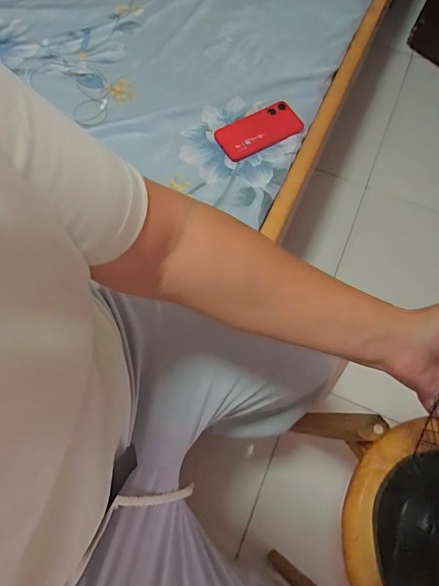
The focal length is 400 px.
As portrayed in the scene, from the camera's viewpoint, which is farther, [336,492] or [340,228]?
[340,228]

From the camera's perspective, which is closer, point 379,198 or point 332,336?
point 332,336

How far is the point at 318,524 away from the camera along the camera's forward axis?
0.864 metres

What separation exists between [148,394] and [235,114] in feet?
1.771

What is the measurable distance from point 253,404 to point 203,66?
0.663 metres

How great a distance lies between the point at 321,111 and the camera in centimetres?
74.2

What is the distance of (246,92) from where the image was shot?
74.4 cm

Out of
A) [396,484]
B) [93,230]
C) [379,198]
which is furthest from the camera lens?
[379,198]

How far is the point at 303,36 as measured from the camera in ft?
2.603

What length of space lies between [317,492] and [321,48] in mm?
932

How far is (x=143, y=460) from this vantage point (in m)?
0.445

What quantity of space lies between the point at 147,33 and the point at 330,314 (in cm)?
80.9

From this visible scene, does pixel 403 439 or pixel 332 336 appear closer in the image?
pixel 332 336

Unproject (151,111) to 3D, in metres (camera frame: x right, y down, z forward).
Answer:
(-0.127, -0.340, 0.712)

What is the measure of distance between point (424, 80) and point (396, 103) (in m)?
0.130

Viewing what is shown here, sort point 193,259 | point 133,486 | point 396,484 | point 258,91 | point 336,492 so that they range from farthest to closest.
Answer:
point 336,492 > point 258,91 > point 396,484 > point 133,486 > point 193,259

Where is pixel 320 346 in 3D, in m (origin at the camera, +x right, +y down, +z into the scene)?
(0.082, 0.042, 0.331)

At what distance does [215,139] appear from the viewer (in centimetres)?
70.5

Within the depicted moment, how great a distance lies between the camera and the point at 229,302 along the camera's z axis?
31.2cm

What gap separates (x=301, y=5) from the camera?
81.6cm

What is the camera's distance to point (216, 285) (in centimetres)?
30.6

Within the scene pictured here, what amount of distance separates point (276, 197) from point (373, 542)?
0.505 meters

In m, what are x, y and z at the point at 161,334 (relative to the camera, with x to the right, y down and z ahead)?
(-0.068, 0.046, 0.474)
